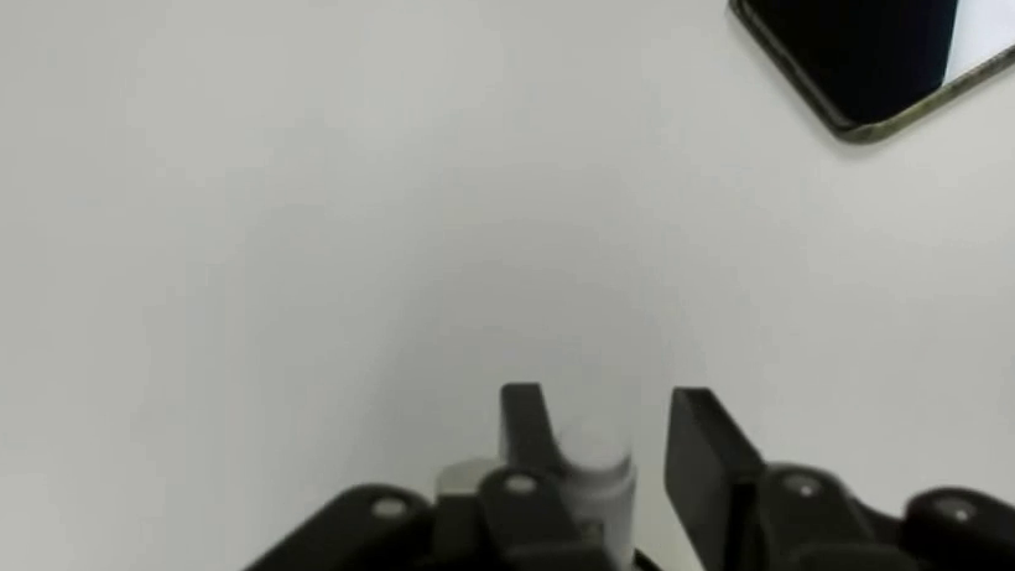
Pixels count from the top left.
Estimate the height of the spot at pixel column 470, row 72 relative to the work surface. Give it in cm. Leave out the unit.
0.0
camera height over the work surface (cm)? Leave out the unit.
28.3
